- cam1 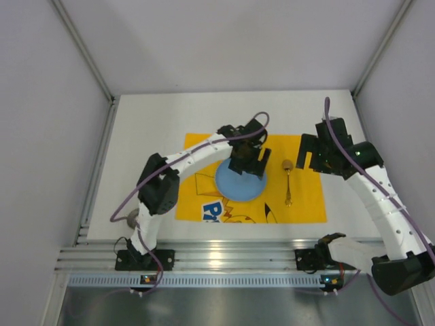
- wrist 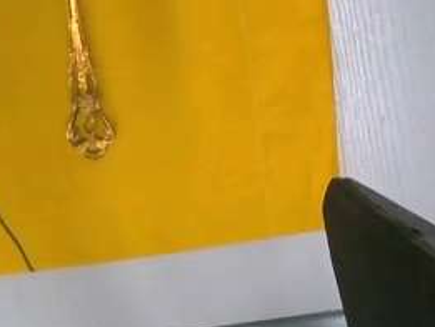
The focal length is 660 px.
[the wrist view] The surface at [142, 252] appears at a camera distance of 37.7 centimetres.
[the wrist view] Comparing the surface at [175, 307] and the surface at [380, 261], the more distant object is the surface at [175, 307].
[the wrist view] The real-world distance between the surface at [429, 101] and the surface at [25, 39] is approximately 21.5 centimetres.
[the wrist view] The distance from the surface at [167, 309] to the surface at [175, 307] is 0.5 centimetres.
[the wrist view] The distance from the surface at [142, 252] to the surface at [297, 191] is 9.4 centimetres.
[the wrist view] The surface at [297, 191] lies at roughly 36.9 centimetres from the camera.
